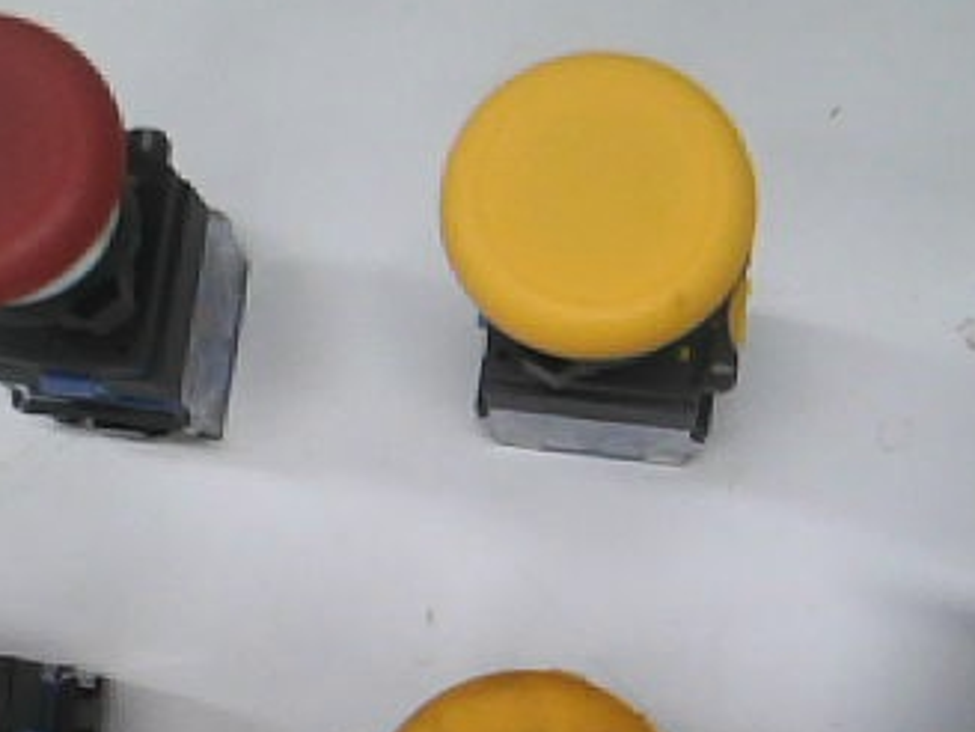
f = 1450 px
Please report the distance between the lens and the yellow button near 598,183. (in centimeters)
Approximately 17.5 cm

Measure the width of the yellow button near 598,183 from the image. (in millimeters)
Approximately 37 mm

